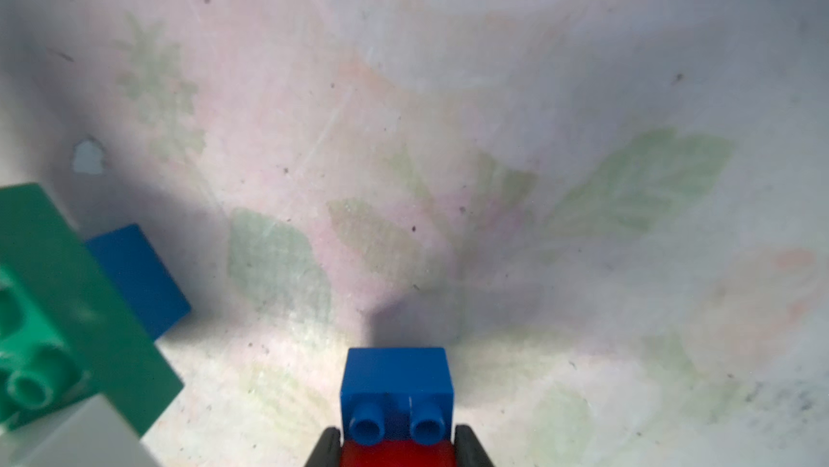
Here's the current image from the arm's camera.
The distance from the camera to the blue brick at x=396, y=389 comes out to 8.9 cm.
In reality, the blue brick at x=396, y=389 is 3.1 cm wide.
